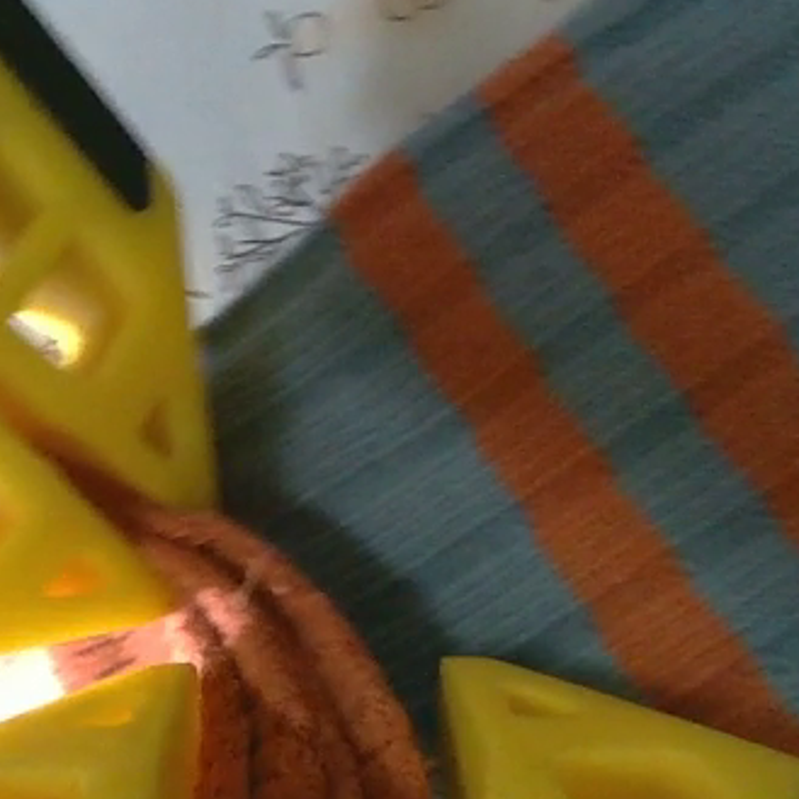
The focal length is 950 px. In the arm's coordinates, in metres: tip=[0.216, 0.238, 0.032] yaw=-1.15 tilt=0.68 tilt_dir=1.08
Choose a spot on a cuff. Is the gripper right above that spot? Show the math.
Cuff: pixel (302, 734)
Going straight down, the gripper lands at: (320, 705)
Gap right in the picture ~ 0.001 m
Gap up in the picture ~ -0.001 m
Picture right, in the arm's axes = (cos(yaw), sin(yaw)) = (cos(-1.15), sin(-1.15)) = (0.408, -0.913)
Picture up, in the arm's axes = (-sin(yaw), cos(yaw)) = (0.913, 0.408)
Move = gap right * picture right + gap up * picture up = 0.001 * (0.408, -0.913) + (-0.001) * (0.913, 0.408) = (-0.001, -0.001) m
Goal = tip + move = (0.216, 0.238) + (-0.001, -0.001) = (0.215, 0.237) m
Length of the move = sqrt((-0.001)**2 + (-0.001)**2) = 0.001 m
Lined up (within 0.02 m)? 0.001 < 0.02, so yes
